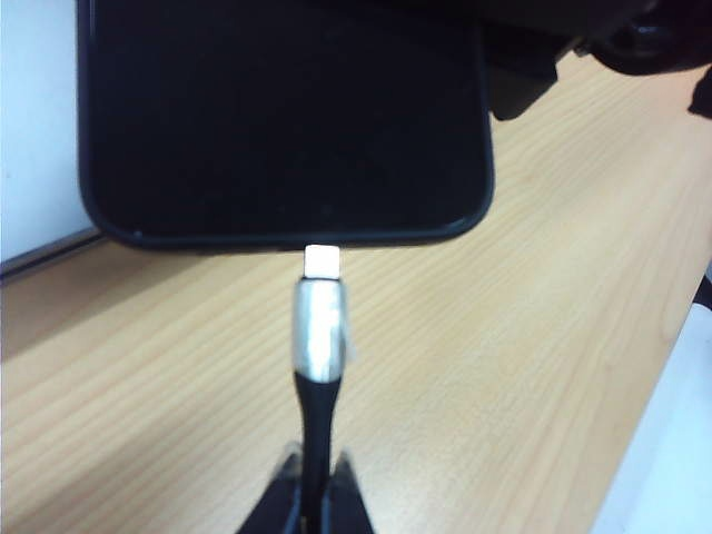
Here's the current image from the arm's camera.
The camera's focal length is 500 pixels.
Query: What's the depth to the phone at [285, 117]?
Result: About 0.096m
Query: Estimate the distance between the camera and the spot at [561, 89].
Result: About 0.394m
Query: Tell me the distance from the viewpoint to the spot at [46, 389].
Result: About 0.139m
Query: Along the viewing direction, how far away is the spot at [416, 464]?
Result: About 0.186m
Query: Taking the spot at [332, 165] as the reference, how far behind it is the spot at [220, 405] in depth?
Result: About 0.064m
